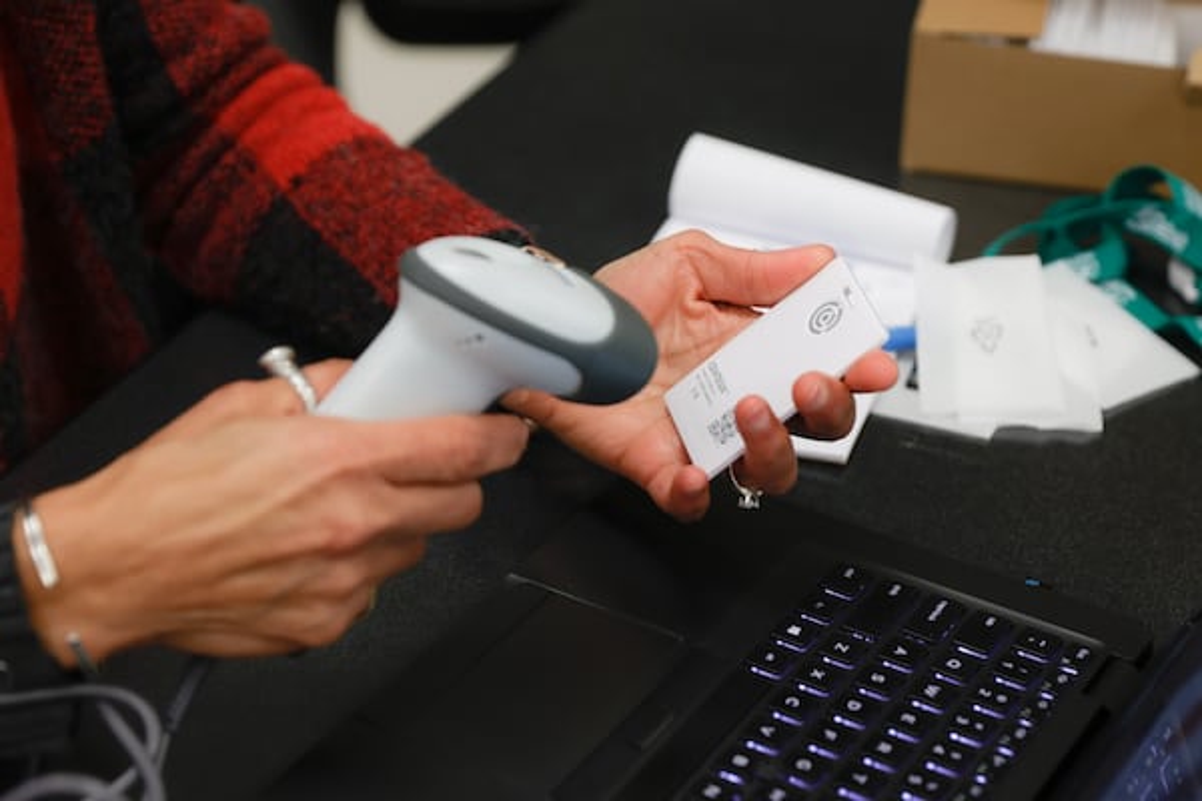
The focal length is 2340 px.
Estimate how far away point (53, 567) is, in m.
0.746
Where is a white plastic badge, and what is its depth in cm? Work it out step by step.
Position in the image: (774, 363)
Opposite edges: (682, 437), (862, 291)
Size in the image = √((862 − 682)² + (437 − 291)²) = 232 px
Actual size ≈ 8.0 cm
Depth = focal length × actual size ÷ size in the image = 2340 × 8.0 ÷ 232 = 80.7 cm
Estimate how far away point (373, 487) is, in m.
0.733
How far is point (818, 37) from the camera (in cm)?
117.5
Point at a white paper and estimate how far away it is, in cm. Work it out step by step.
Position in the image: (806, 219)
Opposite edges: (686, 147), (914, 299)
Size in the image = √((914 − 686)² + (299 − 147)²) = 274 px
Actual size ≈ 11.8 cm
Depth = focal length × actual size ÷ size in the image = 2340 × 11.8 ÷ 274 = 100.8 cm
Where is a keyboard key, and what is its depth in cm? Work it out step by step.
Position in the image: (882, 609)
Opposite edges: (852, 631), (912, 587)
Size in the image = √((912 − 852)² + (631 − 587)²) = 74 px
Actual size ≈ 2.6 cm
Depth = focal length × actual size ÷ size in the image = 2340 × 2.6 ÷ 74 = 82.2 cm
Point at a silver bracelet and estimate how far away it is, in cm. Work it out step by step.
Position in the image: (39, 545)
Opposite edges: (23, 501), (53, 587)
Size in the image = √((53 − 23)² + (587 − 501)²) = 91 px
Actual size ≈ 2.9 cm
Depth = focal length × actual size ÷ size in the image = 2340 × 2.9 ÷ 91 = 74.6 cm
